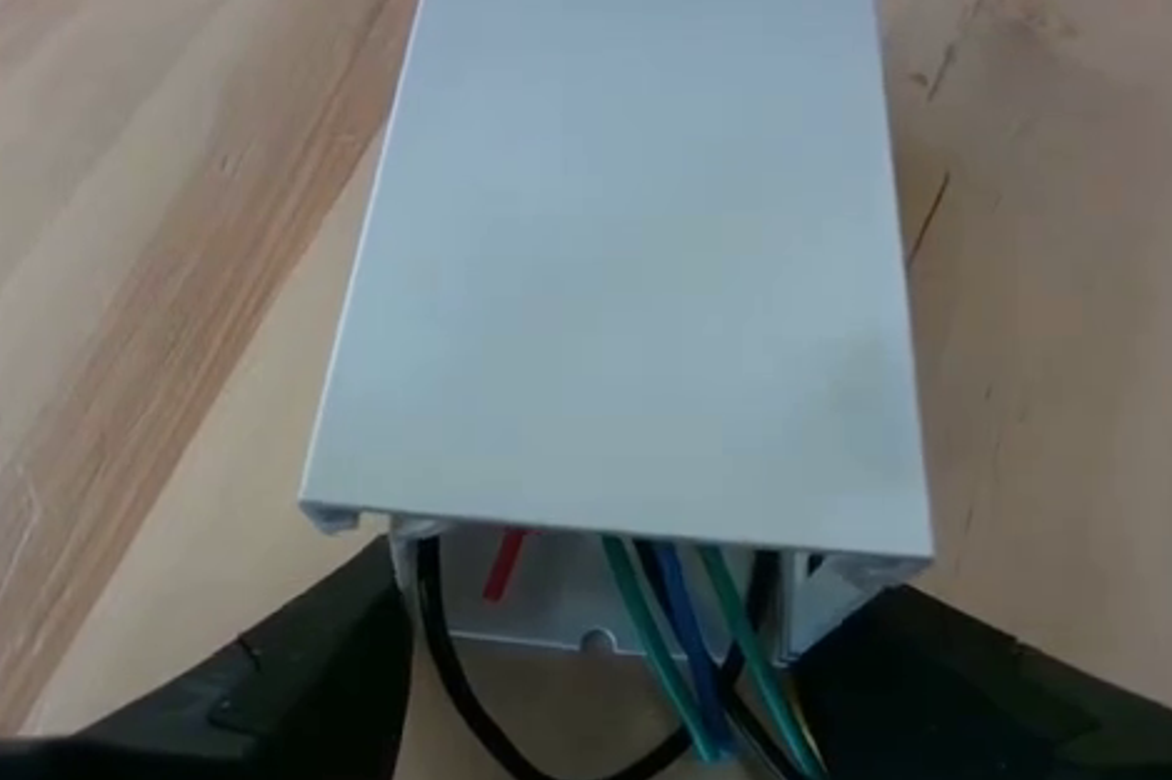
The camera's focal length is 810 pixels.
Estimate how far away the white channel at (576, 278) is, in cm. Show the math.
Physical size ≈ 5.4 cm
Opposite edges: (351, 278), (905, 278)
Apparent size = 905 - 351 = 554 px
Depth = focal length · physical size / apparent size = 810 · 5.4 / 554 = 7.9 cm
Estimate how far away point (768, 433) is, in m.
0.072
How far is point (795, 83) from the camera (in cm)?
9.0
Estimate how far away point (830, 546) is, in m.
0.067
